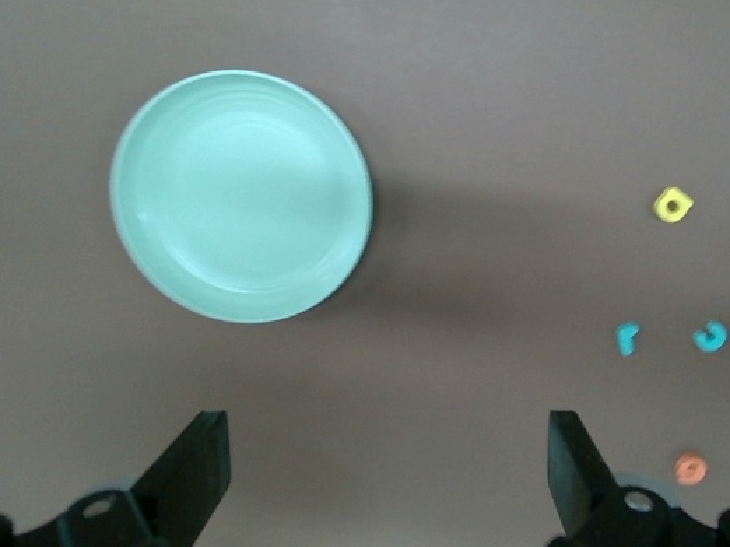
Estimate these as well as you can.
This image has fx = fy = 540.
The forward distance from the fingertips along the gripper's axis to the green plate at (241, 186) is 10.8 in.
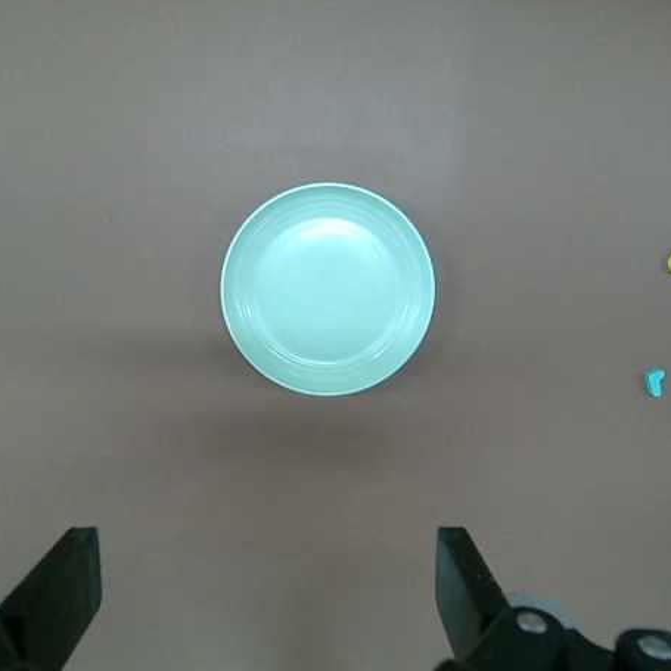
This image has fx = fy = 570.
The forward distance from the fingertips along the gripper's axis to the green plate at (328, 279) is 15.3 in.
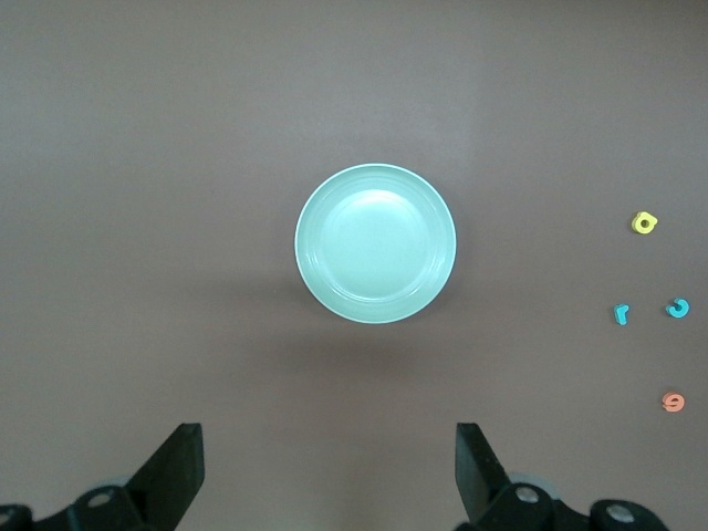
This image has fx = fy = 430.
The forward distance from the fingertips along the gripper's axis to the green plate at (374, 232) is 15.2 in.
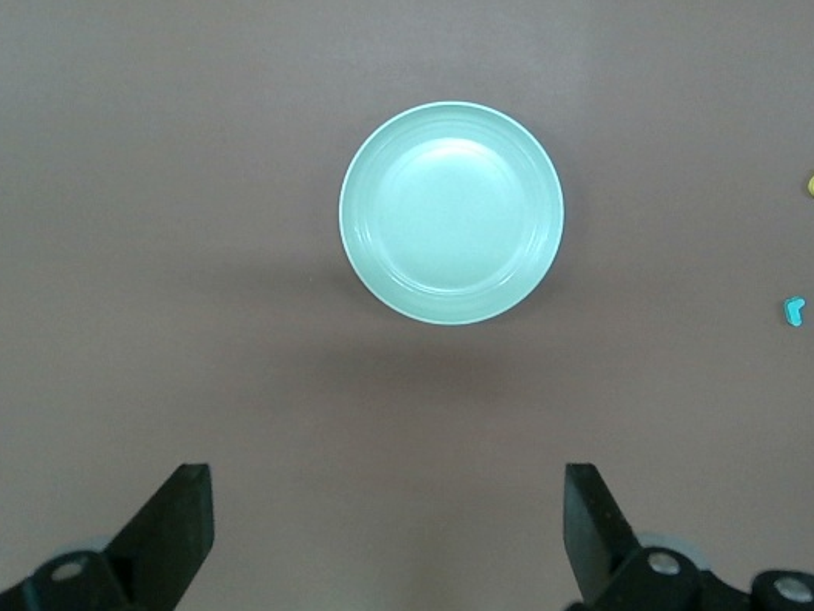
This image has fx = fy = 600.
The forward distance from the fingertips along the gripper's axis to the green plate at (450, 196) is 15.2 in.
